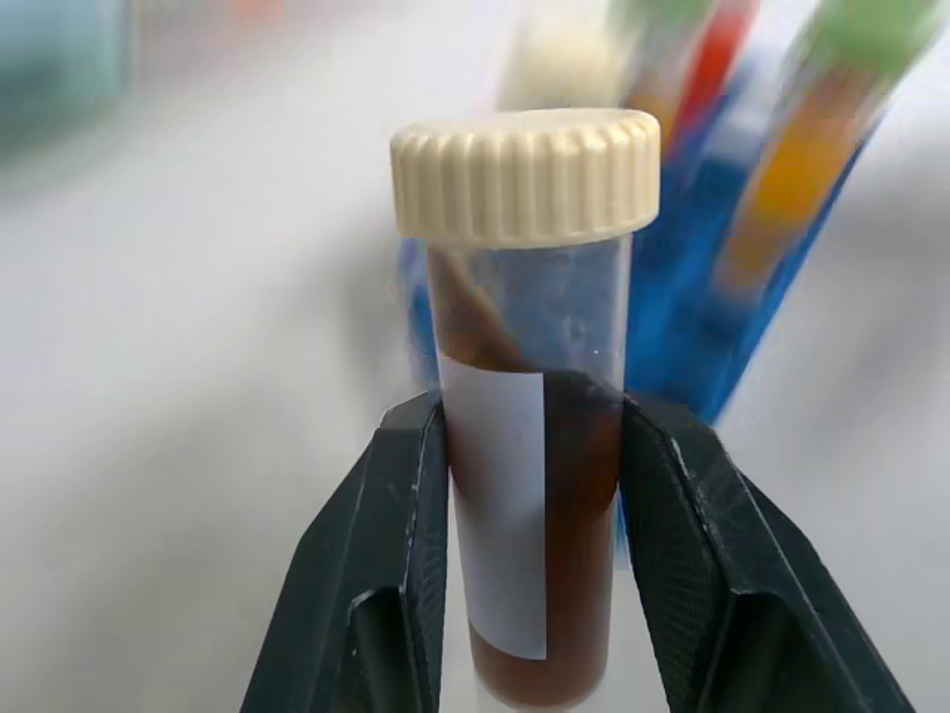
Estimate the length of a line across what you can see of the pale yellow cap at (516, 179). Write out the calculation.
True size ≈ 3.4 cm
Endpoints: (395, 187), (659, 171)
Size in the image = √((659 - 395)² + (187 - 171)²) = 264 px
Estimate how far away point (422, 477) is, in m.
0.071
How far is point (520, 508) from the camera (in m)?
0.083
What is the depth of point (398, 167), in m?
0.074
